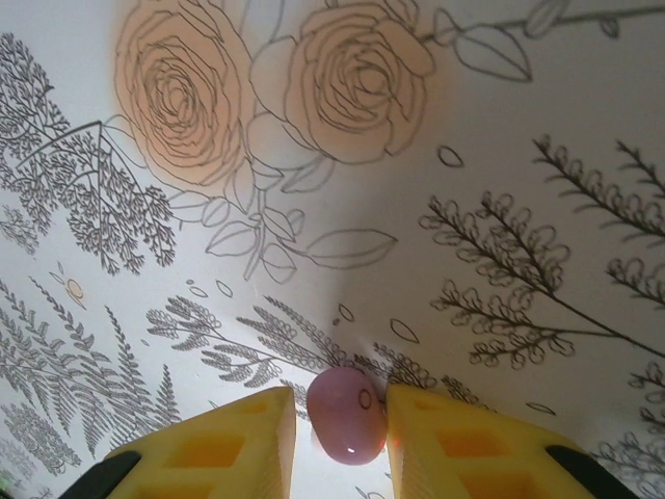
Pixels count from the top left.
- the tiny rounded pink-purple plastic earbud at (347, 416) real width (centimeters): 1.6
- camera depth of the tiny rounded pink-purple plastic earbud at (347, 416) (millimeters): 89
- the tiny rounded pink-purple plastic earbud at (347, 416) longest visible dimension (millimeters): 23
